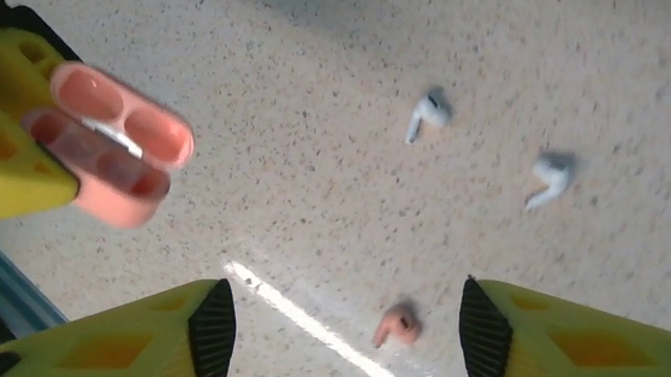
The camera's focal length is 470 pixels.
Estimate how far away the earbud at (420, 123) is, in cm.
28.6
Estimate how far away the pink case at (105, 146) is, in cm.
18.3
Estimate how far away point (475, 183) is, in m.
0.29
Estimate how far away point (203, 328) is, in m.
0.08
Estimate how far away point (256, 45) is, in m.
0.36
